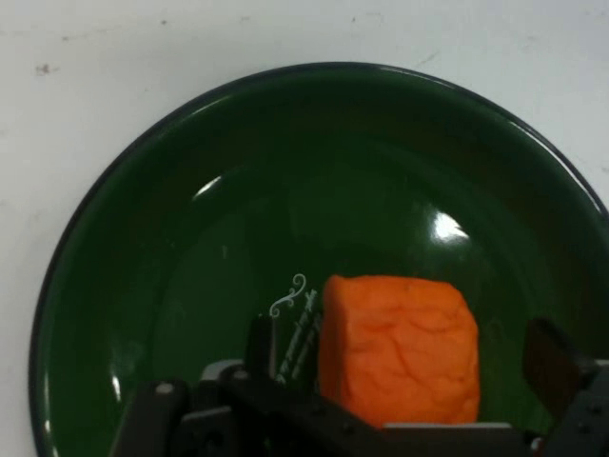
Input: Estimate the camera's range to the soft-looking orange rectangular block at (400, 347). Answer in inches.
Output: 7.1 in
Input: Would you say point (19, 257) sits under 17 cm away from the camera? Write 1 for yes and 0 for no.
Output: 0
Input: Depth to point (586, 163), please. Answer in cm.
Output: 24.9 cm
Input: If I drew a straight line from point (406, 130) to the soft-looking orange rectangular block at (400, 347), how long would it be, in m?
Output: 0.100 m
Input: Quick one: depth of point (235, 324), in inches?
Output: 9.2 in
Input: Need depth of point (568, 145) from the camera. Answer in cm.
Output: 25.2 cm
